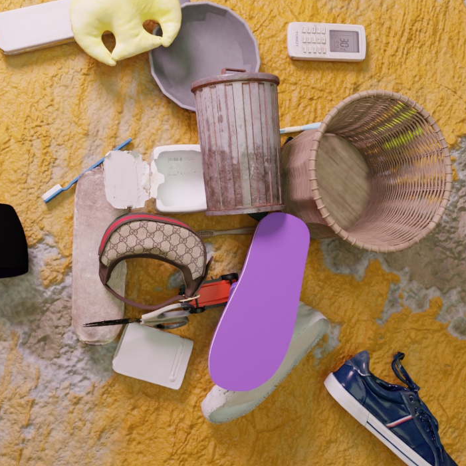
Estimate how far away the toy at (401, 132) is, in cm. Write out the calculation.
Edges: (376, 128), (418, 114)
Real span across the view ≈ 7.7 cm
Apparent span = sqrt((418 - 376)^2 + (128 - 114)^2) = 44 px
Focal length ≈ 610 px
Depth = focal length * real span / apparent span = 610 * 7.7 / 44 = 106.8 cm
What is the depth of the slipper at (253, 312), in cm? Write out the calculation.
Edges: (299, 218), (231, 390)
Real span across the view ≈ 27.9 cm
Apparent span = sqrt((299 - 231)^2 + (390 - 218)^2) = 185 px
Depth = focal length * real span / apparent span = 610 * 27.9 / 185 = 92.0 cm
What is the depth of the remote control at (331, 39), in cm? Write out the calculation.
Edges: (286, 40), (366, 43)
Real span across the view ≈ 13.4 cm
Apparent span = sqrt((366 - 286)^2 + (43 - 40)^2) = 80 px
Depth = focal length * real span / apparent span = 610 * 13.4 / 80 = 102.2 cm
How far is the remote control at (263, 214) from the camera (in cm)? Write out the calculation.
Edges: (293, 137), (251, 217)
Real span across the view ≈ 15.0 cm
Apparent span = sqrt((293 - 251)^2 + (217 - 137)^2) = 90 px
Depth = focal length * real span / apparent span = 610 * 15.0 / 90 = 101.7 cm
